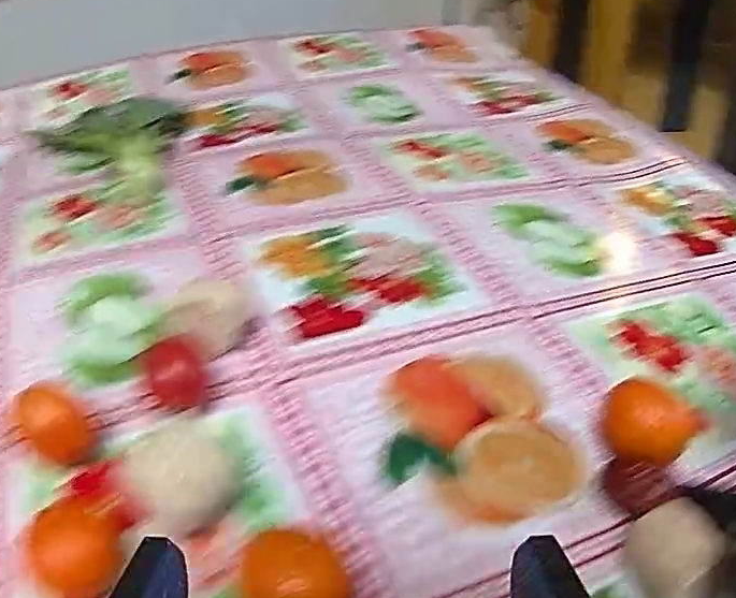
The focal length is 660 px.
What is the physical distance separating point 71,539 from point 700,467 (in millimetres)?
231

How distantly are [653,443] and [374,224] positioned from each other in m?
0.209

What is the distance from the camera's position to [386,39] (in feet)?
2.239

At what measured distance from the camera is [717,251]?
0.380m

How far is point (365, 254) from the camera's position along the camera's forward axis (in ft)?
1.153

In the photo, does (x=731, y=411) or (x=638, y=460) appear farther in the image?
(x=731, y=411)

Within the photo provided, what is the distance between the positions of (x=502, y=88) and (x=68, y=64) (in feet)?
3.237

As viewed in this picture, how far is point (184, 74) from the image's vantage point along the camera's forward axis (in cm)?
59.8

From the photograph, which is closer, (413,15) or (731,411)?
(731,411)

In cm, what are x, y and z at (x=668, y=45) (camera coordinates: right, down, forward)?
(68.9, -60.1, 134.1)

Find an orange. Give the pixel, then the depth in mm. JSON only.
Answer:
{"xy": [293, 578], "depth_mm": 168}

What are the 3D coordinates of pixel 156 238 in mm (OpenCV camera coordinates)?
(-119, -36, 361)

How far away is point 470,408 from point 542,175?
24.8 centimetres

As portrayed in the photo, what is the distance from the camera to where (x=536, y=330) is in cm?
30.3

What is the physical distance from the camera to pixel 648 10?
4.205ft

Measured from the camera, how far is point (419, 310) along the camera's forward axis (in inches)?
12.29

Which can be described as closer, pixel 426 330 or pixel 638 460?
pixel 638 460

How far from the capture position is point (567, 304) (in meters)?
0.322
